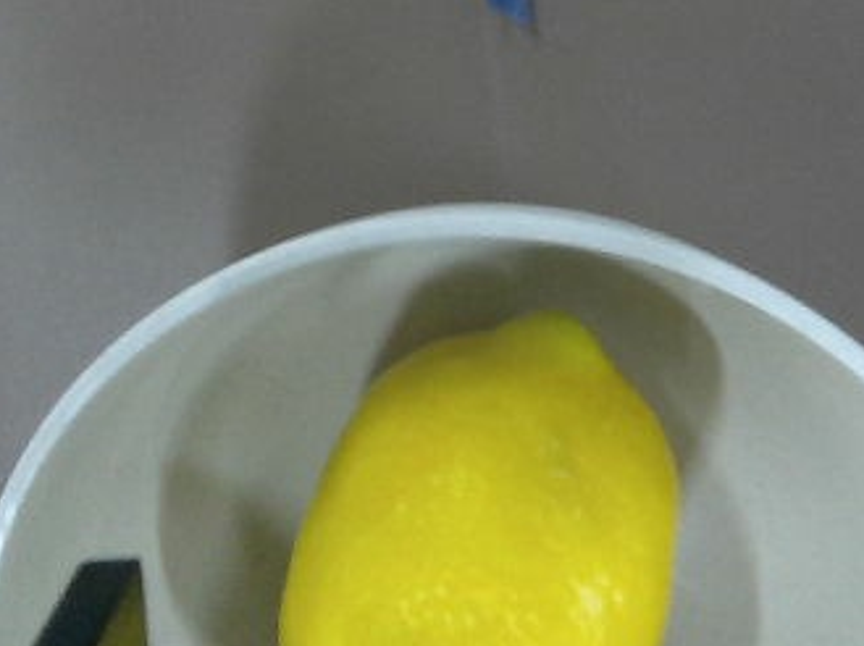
The lateral offset of the bowl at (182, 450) from the gripper fingertips is 5.5 centimetres left.
To point right at the lemon, the image-frame shift for the gripper is down.
Measured left/right from the fingertips, the lemon sits 0.4 centimetres left.
Only counting the approach direction, the bowl is forward of the fingertip plane by 6.1 centimetres.
The remaining forward travel before the fingers are even with the lemon is 1.9 centimetres.
